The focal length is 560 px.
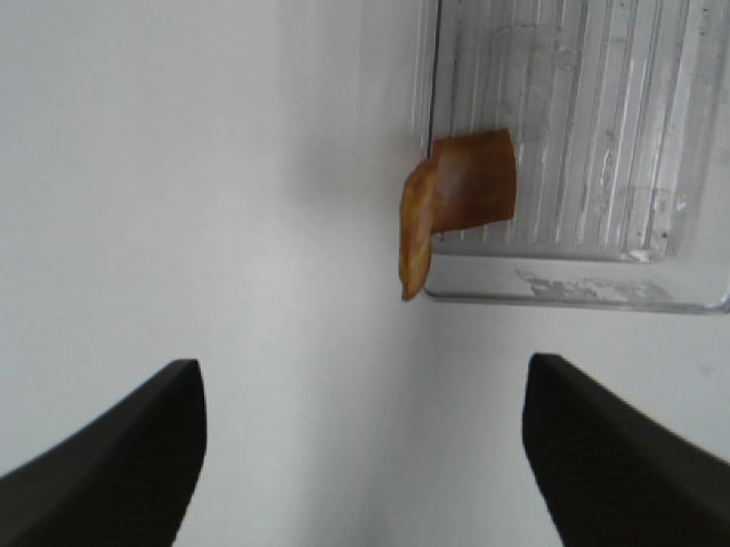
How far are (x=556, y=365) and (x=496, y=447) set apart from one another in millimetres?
207

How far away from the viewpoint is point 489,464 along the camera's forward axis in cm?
30.0

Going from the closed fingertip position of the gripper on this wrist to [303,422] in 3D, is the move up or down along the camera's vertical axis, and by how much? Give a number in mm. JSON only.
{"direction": "down", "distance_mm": 59}

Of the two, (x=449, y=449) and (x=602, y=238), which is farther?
(x=449, y=449)

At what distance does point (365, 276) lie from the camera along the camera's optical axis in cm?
27.7

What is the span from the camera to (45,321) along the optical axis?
279 mm

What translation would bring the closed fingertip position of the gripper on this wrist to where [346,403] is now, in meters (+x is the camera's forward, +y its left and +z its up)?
(0.171, 0.009, -0.049)

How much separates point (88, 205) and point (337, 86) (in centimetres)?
12.9

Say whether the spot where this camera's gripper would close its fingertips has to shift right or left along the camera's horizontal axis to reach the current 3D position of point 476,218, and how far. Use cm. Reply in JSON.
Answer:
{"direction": "right", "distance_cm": 5.3}

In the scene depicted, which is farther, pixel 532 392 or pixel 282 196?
pixel 282 196

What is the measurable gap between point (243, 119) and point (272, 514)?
0.681 ft

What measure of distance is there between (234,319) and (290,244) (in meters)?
0.048

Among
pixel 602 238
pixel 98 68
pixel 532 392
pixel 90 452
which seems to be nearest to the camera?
pixel 90 452

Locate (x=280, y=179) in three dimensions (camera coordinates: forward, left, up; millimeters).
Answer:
(266, 39, 33)

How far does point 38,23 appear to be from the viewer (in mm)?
249

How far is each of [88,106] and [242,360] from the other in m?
0.140

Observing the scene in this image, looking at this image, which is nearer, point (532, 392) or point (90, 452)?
point (90, 452)

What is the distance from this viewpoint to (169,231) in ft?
0.887

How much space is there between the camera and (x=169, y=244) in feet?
0.891

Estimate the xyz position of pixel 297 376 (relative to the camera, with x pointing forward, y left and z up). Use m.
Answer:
(0.288, 0.034, -0.065)

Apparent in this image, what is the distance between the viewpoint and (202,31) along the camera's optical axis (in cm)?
25.1

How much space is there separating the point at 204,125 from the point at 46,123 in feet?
0.233

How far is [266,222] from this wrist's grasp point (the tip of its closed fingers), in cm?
16.3

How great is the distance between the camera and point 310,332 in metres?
0.283

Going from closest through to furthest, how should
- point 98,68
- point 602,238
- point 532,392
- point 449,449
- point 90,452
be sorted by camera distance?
point 90,452, point 532,392, point 98,68, point 602,238, point 449,449

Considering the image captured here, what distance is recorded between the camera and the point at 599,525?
9.0cm

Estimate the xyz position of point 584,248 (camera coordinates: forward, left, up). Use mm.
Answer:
(275, -108, 0)
